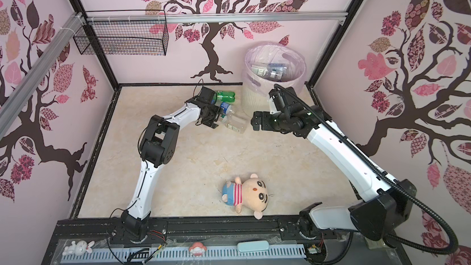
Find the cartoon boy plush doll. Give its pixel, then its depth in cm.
(251, 194), 76.3 cm
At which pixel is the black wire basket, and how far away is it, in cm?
(118, 31), 95.1 cm
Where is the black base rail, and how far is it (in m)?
(208, 240), 0.736 m
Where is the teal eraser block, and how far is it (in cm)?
(262, 244), 69.3 cm
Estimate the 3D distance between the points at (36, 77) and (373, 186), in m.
0.932
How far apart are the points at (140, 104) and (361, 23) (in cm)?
114.4
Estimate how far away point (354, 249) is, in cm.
71.2
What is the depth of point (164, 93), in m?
1.214
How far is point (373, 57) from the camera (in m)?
0.834
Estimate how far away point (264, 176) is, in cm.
88.0
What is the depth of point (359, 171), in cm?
43.7
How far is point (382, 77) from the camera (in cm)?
78.8
